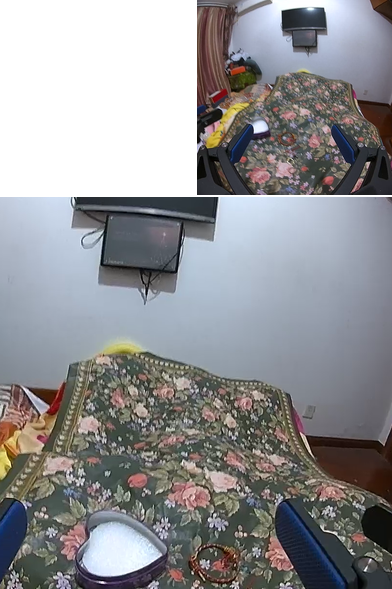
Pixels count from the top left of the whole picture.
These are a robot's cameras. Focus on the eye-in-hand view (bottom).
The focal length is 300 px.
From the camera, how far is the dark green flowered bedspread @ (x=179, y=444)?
About 0.596 m from the camera.
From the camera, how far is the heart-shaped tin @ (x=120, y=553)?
About 0.274 m from the camera.
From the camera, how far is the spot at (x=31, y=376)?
About 1.538 m from the camera.
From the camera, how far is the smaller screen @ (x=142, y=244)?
About 1.341 m from the camera.
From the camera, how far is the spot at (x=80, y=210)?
About 1.278 m from the camera.
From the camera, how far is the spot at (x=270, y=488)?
About 0.444 m from the camera.
